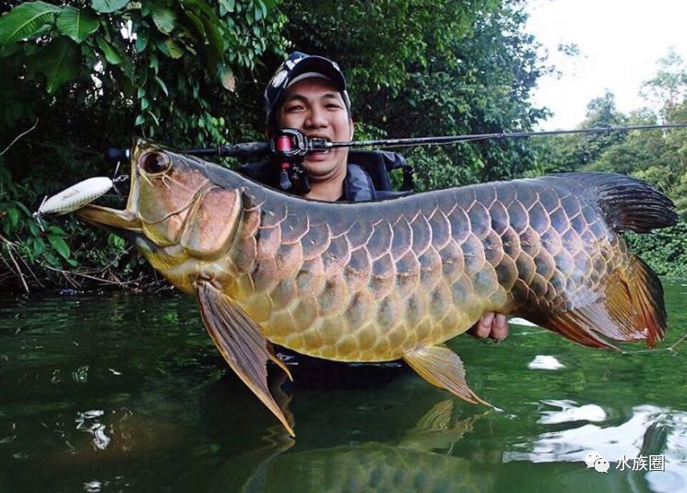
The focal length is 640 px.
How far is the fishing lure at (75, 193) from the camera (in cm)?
69.0
